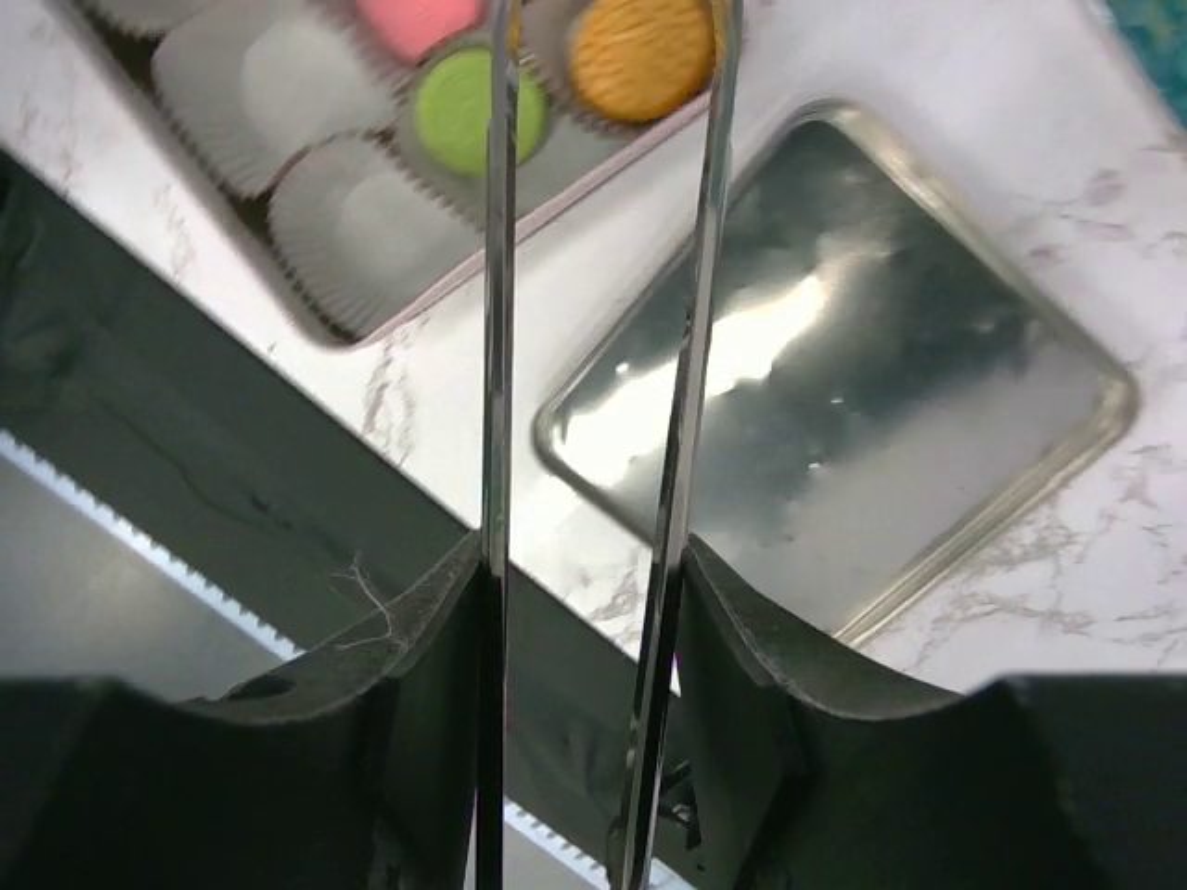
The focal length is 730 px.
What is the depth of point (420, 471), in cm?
33.6
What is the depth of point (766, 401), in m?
0.309
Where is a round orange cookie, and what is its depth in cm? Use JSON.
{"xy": [640, 54], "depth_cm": 24.4}
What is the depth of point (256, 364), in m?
0.323
